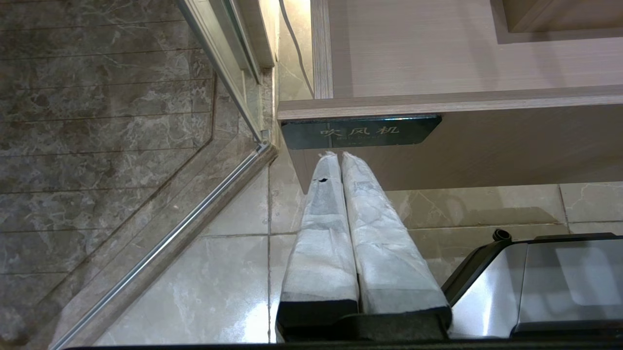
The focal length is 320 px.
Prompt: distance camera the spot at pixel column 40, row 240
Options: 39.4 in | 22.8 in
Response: 22.8 in

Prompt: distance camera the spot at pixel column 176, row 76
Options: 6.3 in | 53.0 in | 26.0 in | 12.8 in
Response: 26.0 in

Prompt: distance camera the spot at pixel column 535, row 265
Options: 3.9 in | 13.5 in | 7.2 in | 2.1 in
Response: 13.5 in

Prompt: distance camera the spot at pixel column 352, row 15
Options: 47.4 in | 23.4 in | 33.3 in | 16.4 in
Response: 16.4 in

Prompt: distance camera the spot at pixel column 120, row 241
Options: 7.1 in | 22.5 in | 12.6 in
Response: 22.5 in

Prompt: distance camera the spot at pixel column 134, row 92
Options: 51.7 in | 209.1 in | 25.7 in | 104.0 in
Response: 25.7 in

